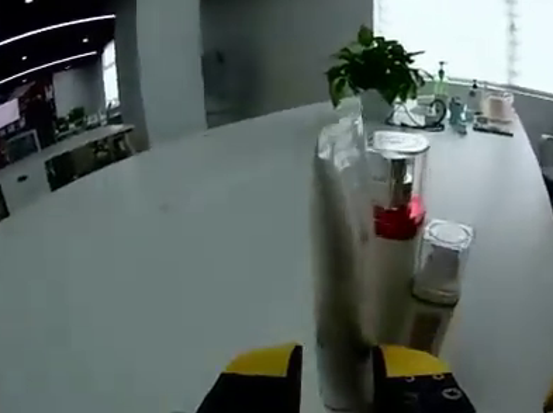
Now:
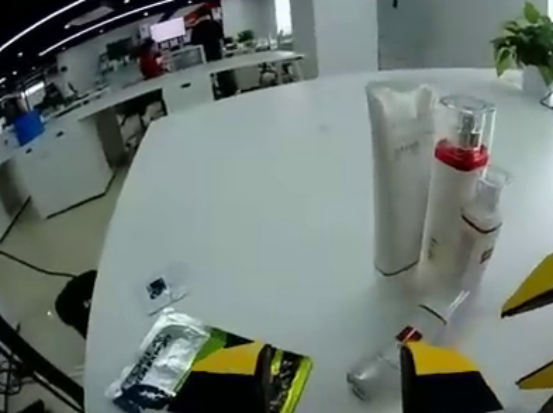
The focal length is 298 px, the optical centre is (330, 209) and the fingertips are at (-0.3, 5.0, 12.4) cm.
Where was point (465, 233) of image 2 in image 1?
[420, 316]
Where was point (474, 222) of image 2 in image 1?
[432, 298]
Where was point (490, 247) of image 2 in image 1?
[450, 318]
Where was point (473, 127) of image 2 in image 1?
[405, 174]
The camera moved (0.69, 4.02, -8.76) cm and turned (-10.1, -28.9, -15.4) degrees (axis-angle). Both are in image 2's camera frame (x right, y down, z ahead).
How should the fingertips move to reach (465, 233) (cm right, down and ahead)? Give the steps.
Match in image 1: (420, 316)
Lens distortion: large, but it has little effect on this depth
With the camera's turn undone = (420, 316) rotated by (10.1, 28.9, 15.4) degrees = (579, 331)
Shift in x = 579 − 465 = 114 px
Pixels from centre = 579 − 330 = 249 px
Depth = (focal length × move right − pixels from centre × move ahead) / shift = (298 × 0.69 − 249 × (-8.76)) / 114 = (205.62 − (-2181.24)) / 114 = 2386.86 / 114 = 20.9 cm
Right of the camera ≈ 10.2 cm
Down from the camera ≈ 1.9 cm
From the fingertips = (right, down, depth) − fingertips = (10.2, 1.9, 20.9) − (-0.3, 5.0, 12.4) = (10.5, -3.1, 8.5) cm
Between the fingers? no
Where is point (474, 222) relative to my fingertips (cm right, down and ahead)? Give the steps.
Match in image 1: (432, 298)
Lens distortion: large, but it has little effect on this depth
With the camera's turn undone = (432, 298) rotated by (10.1, 28.9, 15.4) degrees = (608, 318)
Shift in x = 608 − 474 = 134 px
Pixels from centre = 608 − 330 = 278 px
Depth = (focal length × move right − pixels from centre × move ahead) / shift = (298 × 0.69 − 278 × (-8.76)) / 134 = (205.62 − (-2435.28)) / 134 = 2640.9 / 134 = 19.7 cm
Right of the camera ≈ 10.3 cm
Down from the camera ≈ 1.0 cm
From the fingertips = (right, down, depth) − fingertips = (10.3, 1.0, 19.7) − (-0.3, 5.0, 12.4) = (10.6, -4.0, 7.3) cm
Between the fingers? no
